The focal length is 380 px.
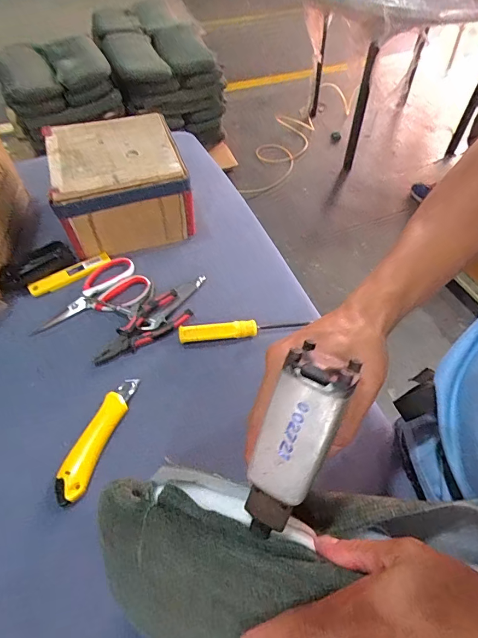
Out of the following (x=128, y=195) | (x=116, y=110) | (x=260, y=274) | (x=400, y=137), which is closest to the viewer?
(x=128, y=195)

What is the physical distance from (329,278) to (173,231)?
1.03 metres

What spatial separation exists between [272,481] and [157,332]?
37.6cm

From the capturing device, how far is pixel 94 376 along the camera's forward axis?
1.766 ft

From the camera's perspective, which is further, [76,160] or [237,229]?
[237,229]

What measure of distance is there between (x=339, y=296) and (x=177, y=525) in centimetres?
132.4

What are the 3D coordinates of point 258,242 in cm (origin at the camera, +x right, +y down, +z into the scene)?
(3.6, -14.3, 71.3)

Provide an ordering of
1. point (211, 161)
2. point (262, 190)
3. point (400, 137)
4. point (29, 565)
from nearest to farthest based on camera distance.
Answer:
point (29, 565) < point (211, 161) < point (262, 190) < point (400, 137)

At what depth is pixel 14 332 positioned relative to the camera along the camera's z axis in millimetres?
580

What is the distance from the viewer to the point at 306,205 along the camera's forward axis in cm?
191.6

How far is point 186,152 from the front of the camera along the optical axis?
85.5cm

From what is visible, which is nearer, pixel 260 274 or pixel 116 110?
pixel 260 274

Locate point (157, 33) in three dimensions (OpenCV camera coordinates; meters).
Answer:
(-0.424, -1.481, 1.989)

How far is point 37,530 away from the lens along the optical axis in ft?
1.44

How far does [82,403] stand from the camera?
519 mm

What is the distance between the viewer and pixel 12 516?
454 millimetres

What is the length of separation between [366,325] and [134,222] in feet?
1.60

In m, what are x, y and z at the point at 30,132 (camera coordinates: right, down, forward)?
(-1.043, -0.933, 1.920)

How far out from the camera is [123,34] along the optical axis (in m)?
2.00

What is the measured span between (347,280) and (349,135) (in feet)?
3.12

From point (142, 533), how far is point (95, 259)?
49.6 centimetres

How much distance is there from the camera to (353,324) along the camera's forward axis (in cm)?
27.6
